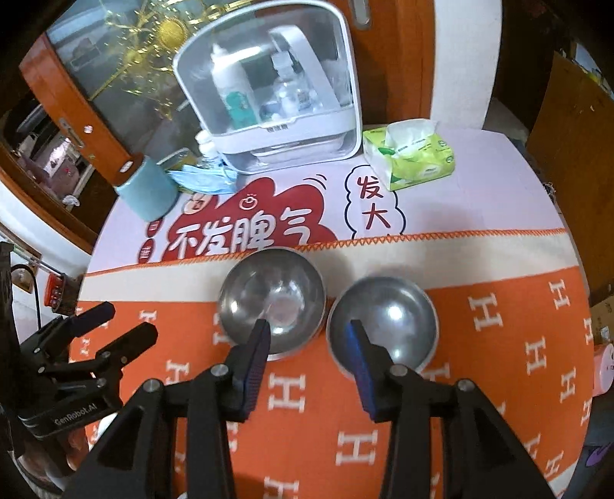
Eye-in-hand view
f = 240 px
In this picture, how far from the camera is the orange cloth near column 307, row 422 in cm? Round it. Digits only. 23
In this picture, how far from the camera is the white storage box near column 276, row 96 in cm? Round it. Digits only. 30
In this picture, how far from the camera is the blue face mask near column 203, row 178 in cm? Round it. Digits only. 40
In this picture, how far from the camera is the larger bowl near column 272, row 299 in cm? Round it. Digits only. 27
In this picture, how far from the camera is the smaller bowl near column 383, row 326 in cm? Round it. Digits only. 23
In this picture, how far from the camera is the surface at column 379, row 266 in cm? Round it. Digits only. 30
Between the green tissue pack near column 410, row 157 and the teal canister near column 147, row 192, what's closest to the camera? green tissue pack
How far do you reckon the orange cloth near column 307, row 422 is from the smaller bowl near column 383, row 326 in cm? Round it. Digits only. 14
